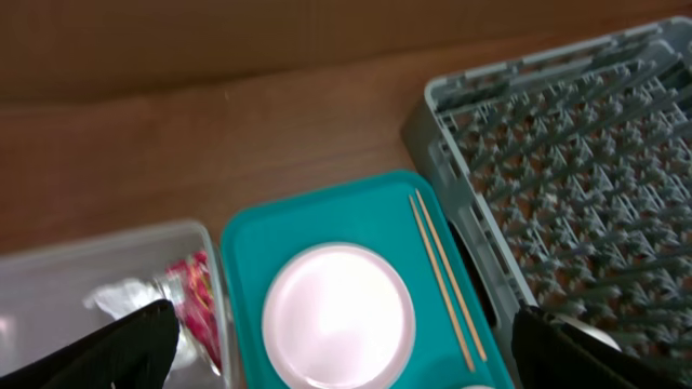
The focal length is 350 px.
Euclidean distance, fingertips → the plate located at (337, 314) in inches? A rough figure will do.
14
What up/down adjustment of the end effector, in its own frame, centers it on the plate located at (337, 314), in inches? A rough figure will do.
down by 10
